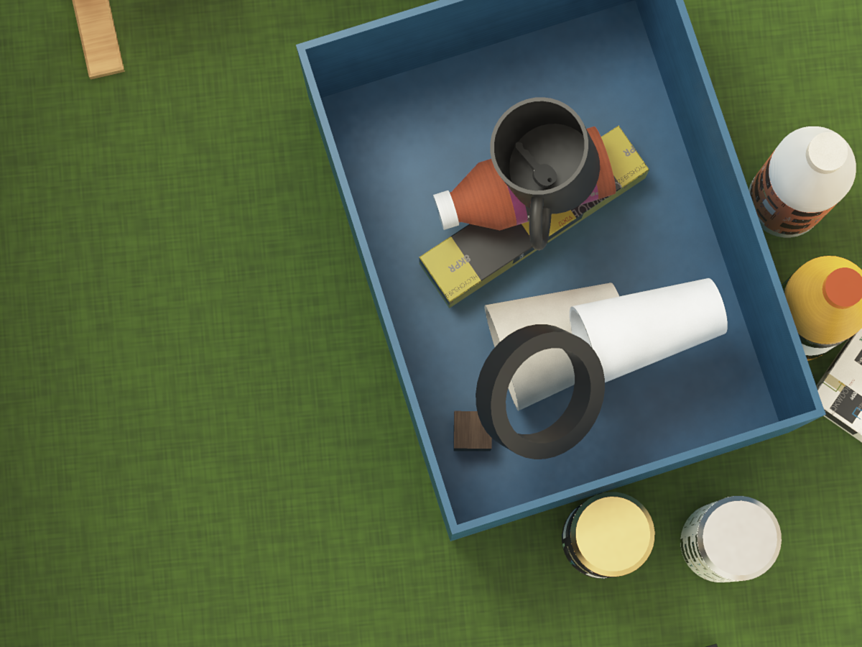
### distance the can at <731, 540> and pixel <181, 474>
The distance is about 0.46m.

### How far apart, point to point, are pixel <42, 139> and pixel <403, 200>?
approx 0.31m

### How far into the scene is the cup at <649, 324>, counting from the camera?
Around 1.68m.

